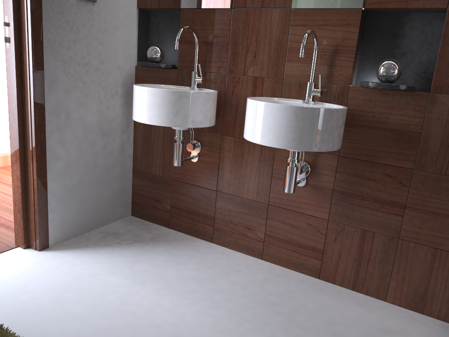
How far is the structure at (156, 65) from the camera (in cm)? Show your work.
Edge pixels: (136, 63), (176, 67)
Actual size ~ 22.7 cm
Size in the image = sqrt((176 - 136)**2 + (67 - 63)**2) = 40 px
Focal length ~ 390 px
Depth = focal length * actual size / size in the image = 390 * 22.7 / 40 = 221.3 cm
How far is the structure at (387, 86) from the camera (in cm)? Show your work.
Edge pixels: (359, 83), (415, 88)
Actual size ~ 23.7 cm
Size in the image = sqrt((415 - 359)**2 + (88 - 83)**2) = 56 px
Depth = focal length * actual size / size in the image = 390 * 23.7 / 56 = 165.1 cm
